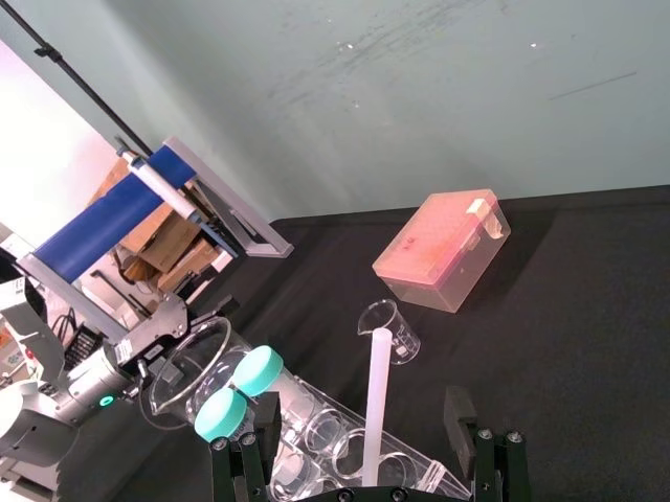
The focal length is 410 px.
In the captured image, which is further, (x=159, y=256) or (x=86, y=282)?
(x=86, y=282)

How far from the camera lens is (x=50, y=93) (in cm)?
232.9

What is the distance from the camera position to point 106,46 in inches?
57.79

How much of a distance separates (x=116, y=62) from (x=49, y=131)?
116.4cm

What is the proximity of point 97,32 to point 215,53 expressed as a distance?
2.164 feet

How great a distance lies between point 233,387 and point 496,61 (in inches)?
24.63

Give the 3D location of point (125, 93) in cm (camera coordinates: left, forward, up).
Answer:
(89.1, 170.1, 68.4)

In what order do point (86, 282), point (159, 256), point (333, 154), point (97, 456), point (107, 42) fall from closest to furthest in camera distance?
point (97, 456), point (333, 154), point (107, 42), point (159, 256), point (86, 282)

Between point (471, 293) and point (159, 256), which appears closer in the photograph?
point (471, 293)

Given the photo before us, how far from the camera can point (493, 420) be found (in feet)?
0.93

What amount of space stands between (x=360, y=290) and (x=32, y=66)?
8.762 feet

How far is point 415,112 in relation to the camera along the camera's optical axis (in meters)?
0.83

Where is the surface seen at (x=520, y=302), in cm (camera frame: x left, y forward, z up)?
(-15.2, 34.3, -3.8)

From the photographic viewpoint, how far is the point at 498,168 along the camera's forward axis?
80.8 cm

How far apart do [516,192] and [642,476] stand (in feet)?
2.27

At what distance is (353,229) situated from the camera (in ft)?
2.14

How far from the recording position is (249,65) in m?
1.04

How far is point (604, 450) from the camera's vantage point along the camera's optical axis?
0.23m

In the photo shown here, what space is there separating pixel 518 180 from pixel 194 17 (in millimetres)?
875

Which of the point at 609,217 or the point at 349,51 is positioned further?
the point at 349,51

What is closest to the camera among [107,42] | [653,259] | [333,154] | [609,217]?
[653,259]

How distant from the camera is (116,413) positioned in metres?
0.69

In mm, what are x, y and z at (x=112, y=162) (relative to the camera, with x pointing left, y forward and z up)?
(1390, 2510, 584)
